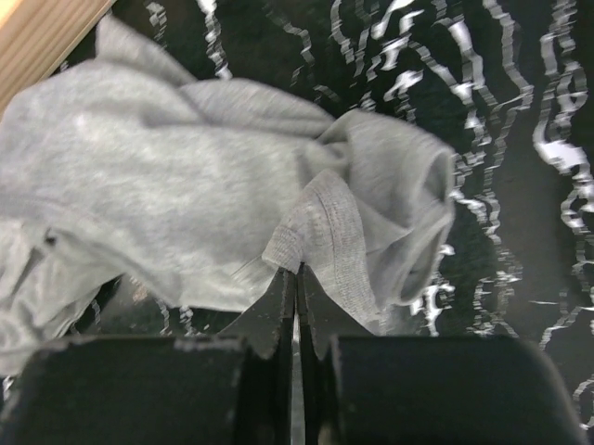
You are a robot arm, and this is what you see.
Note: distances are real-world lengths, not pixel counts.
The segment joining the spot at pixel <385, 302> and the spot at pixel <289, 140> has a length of 4.4 in.
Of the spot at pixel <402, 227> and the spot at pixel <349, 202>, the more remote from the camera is the spot at pixel <402, 227>.
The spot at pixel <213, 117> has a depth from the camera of 8.6 in.
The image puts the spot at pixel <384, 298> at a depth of 8.6 in.
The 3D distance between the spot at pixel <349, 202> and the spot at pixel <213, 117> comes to 4.4 in.
